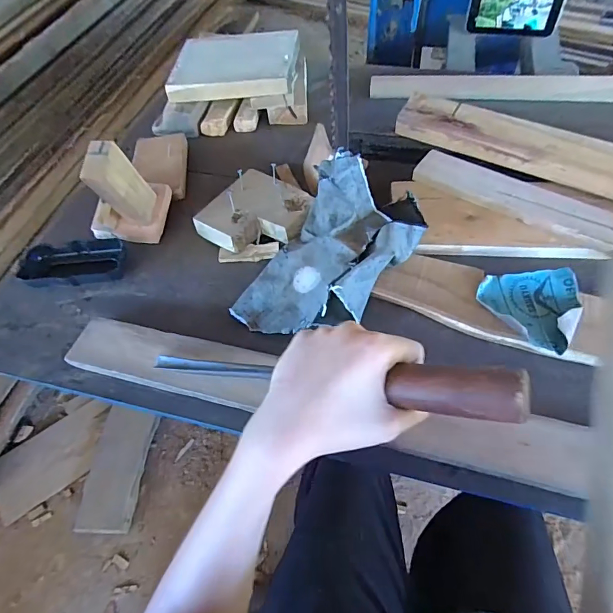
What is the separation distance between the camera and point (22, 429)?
3.587 ft

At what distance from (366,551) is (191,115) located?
0.62 m

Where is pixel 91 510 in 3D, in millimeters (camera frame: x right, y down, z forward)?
(-501, 475, 955)

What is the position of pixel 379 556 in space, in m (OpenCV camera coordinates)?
(0.091, 0.312, 0.512)

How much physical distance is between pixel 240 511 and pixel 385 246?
25.0 centimetres

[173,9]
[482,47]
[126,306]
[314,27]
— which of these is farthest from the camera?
[314,27]

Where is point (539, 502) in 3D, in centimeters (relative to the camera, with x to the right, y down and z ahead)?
(17.2, 14.5, 30.3)

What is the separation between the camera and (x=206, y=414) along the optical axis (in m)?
0.36

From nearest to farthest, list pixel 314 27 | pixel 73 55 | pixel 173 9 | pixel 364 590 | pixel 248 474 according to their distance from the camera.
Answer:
pixel 248 474 < pixel 364 590 < pixel 73 55 < pixel 173 9 < pixel 314 27

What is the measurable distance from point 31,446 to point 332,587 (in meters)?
0.96

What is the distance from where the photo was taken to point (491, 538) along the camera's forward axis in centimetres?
56.4

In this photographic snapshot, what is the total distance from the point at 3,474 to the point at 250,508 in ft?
3.54

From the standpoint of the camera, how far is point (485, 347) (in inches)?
15.00

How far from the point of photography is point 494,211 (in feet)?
1.51

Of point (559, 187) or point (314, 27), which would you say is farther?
point (314, 27)

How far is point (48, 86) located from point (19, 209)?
1.382 feet

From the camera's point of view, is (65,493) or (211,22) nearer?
(65,493)

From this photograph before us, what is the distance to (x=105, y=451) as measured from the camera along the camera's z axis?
39.49 inches

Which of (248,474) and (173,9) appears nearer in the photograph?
(248,474)

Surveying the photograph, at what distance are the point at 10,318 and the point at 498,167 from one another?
0.57 metres

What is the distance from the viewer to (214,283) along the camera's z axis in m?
0.44

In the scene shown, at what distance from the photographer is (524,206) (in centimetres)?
45.1

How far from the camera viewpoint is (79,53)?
54.96 inches
